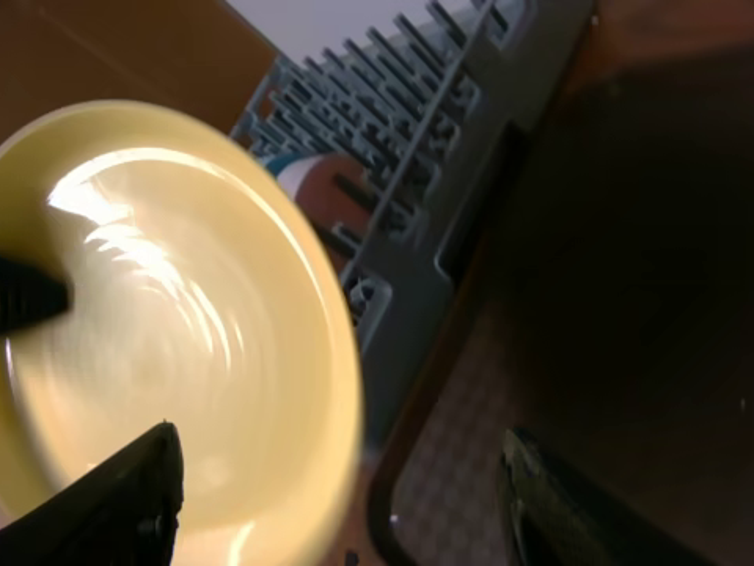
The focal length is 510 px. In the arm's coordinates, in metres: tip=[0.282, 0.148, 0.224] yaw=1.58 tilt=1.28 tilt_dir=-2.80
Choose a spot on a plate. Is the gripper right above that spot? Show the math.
Plate: at (123, 198)
Spot straight below the gripper: below the picture
Error right in the picture ≈ -0.086 m
Error up in the picture ≈ 0.121 m
Picture right, in the arm's axes = (cos(yaw), sin(yaw)) = (cos(1.58), sin(1.58)) = (-0.009, 1.000)
Picture up, in the arm's axes = (-sin(yaw), cos(yaw)) = (-1.000, -0.009)
Move = error right * picture right + error up * picture up = -0.086 * (-0.009, 1.000) + 0.121 * (-1.000, -0.009) = (-0.120, -0.087) m
New position = tip + move = (0.282, 0.148) + (-0.120, -0.087) = (0.162, 0.061) m
Length of the move = sqrt((-0.120)^2 + (-0.087)^2) = 0.148 m
Lined up (within 0.02 m)? 0.148 >= 0.02, so no
